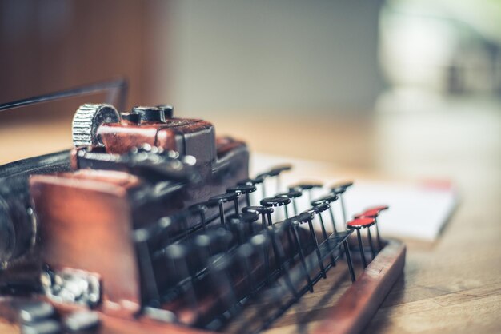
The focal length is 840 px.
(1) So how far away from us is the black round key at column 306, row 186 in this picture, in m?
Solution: 0.222 m
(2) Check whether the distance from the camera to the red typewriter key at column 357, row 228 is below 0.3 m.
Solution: yes
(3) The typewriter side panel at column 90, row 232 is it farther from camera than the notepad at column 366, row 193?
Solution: no
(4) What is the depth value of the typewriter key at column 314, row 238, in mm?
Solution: 195 mm
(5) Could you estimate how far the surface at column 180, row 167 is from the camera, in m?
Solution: 0.174 m
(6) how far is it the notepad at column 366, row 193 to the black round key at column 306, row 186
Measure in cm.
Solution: 10.3 cm
